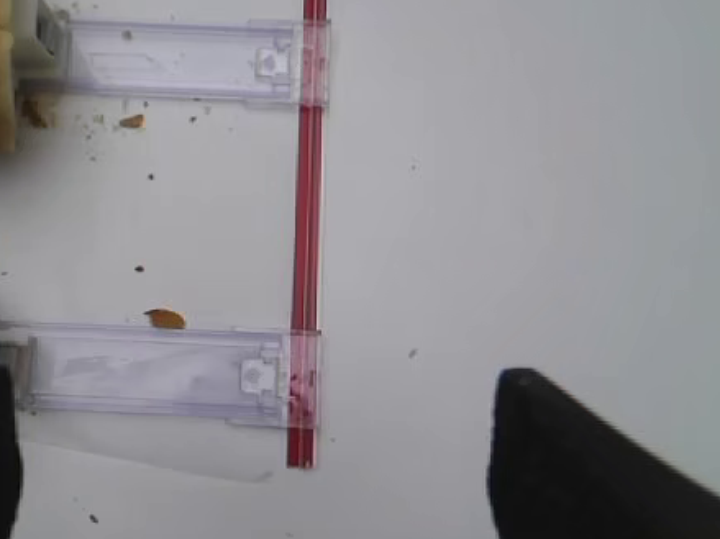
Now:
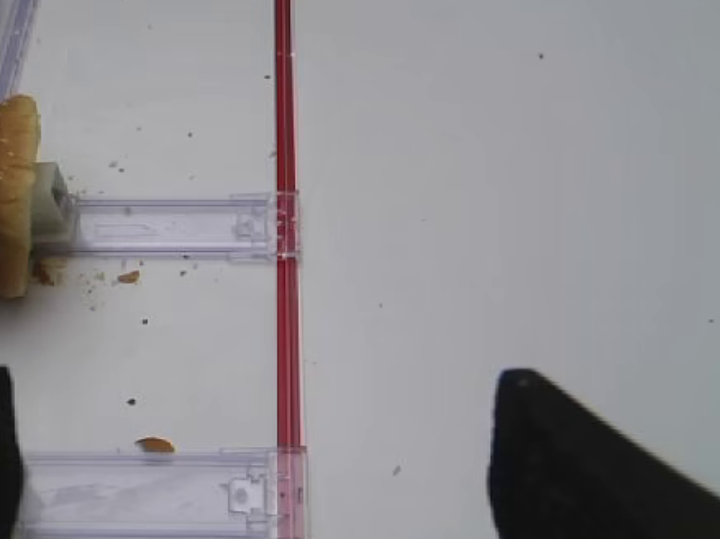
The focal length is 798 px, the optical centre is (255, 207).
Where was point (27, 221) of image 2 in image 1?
[8, 93]
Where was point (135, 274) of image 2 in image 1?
[138, 118]
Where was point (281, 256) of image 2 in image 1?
[305, 103]
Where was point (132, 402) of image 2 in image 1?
[139, 269]
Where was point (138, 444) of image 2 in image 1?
[148, 316]
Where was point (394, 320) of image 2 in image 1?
[427, 186]
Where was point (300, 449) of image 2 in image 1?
[316, 333]
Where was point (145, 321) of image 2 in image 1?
[150, 177]
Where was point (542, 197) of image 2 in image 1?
[618, 34]
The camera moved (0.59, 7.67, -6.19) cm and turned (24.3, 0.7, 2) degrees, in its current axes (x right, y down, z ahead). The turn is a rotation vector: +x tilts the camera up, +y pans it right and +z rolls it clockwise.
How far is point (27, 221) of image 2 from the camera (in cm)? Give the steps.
Same point in image 1: (8, 93)
Lens distortion: small
Corrected for the turn = (8, 93) rotated by (-24.3, -0.7, -2) degrees = (-9, 448)
Parallax in y = 448 - 221 = 227 px
Pixels from centre = 448 - 207 = 241 px
Depth = (focal length * move down - pixels from centre * move ahead) / parallax = (798 * 7.67 - 241 * (-6.19)) / 227 = (6120.66 - (-1491.79)) / 227 = 7612.45 / 227 = 33.5 cm
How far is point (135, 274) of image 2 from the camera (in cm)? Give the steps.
Same point in image 1: (138, 118)
Lens distortion: small
Corrected for the turn = (138, 118) rotated by (-24.3, -0.7, -2) degrees = (125, 470)
Parallax in y = 470 - 274 = 196 px
Pixels from centre = 470 - 207 = 263 px
Depth = (focal length * move down - pixels from centre * move ahead) / parallax = (798 * 7.67 - 263 * (-6.19)) / 196 = (6120.66 - (-1627.97)) / 196 = 7748.63 / 196 = 39.5 cm
